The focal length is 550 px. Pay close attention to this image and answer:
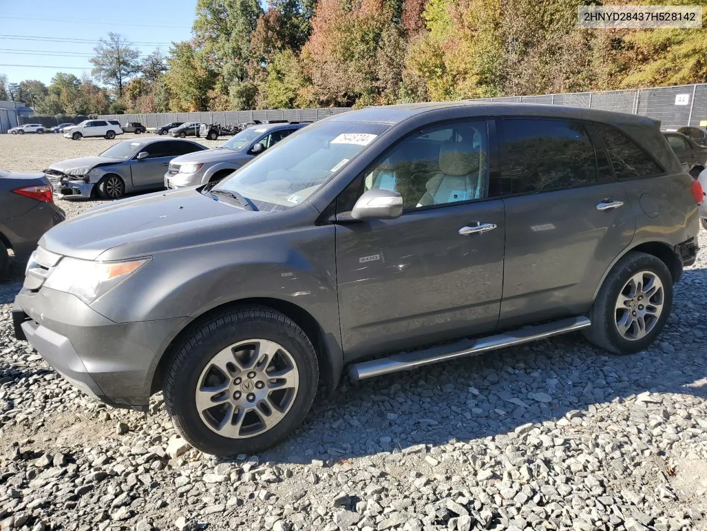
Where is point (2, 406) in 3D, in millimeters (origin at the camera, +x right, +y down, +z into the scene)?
(-2338, 940, 3680)

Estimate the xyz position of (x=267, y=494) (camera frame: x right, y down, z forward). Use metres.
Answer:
(-0.44, 1.17, 2.83)

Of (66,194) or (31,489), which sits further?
(66,194)

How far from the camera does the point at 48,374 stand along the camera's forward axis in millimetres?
4129

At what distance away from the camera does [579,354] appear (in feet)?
14.5

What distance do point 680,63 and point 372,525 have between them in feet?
94.1

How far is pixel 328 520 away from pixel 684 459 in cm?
205

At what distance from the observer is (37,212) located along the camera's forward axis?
255 inches

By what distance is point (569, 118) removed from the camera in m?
4.05

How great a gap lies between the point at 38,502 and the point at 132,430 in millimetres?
717

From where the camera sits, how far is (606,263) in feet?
13.4

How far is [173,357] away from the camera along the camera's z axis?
291cm

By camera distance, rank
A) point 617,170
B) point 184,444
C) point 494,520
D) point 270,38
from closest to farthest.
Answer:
1. point 494,520
2. point 184,444
3. point 617,170
4. point 270,38

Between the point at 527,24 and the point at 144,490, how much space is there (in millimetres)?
34529

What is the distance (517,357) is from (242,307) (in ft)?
7.81

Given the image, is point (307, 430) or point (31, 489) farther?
point (307, 430)

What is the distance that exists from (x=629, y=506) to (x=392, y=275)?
1.71m

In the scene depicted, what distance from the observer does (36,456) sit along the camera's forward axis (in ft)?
10.4

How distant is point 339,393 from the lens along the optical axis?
3.85 m

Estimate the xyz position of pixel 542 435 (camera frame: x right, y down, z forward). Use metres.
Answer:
(1.13, 1.02, 3.32)

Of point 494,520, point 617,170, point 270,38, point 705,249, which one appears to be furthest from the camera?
point 270,38

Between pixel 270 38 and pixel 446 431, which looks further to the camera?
pixel 270 38

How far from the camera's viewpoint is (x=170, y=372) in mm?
2900
